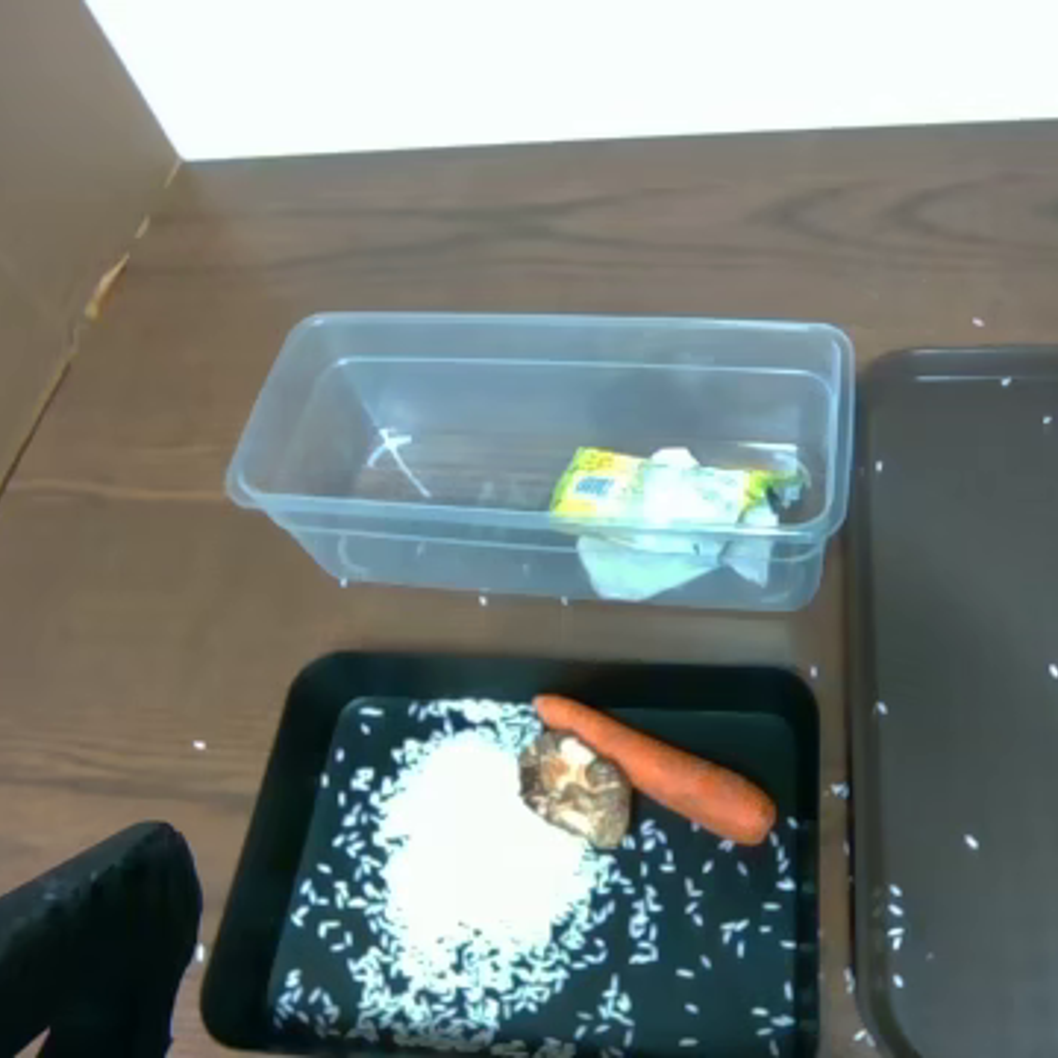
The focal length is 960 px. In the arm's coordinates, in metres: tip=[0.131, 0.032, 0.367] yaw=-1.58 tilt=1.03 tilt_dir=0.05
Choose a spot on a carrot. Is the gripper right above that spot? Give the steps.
Carrot: at (674, 777)
Going straight down, the gripper lands: below the image
Gap right in the image ≈ -0.022 m
Gap up in the image ≈ 0.123 m
Image right, in the arm's axes = (cos(yaw), sin(yaw)) = (cos(-1.58), sin(-1.58)) = (-0.009, -1.000)
Image up, in the arm's axes = (-sin(yaw), cos(yaw)) = (1.000, -0.009)
Move = gap right × image right + gap up × image up = -0.022 × (-0.009, -1.000) + 0.123 × (1.000, -0.009) = (0.123, 0.021) m
New position = tip + move = (0.131, 0.032) + (0.123, 0.021) = (0.254, 0.053) m
Length of the move = √(0.123² + 0.021²) = 0.125 m
Lined up (within 0.02 m)? 0.125 ≥ 0.02, so no
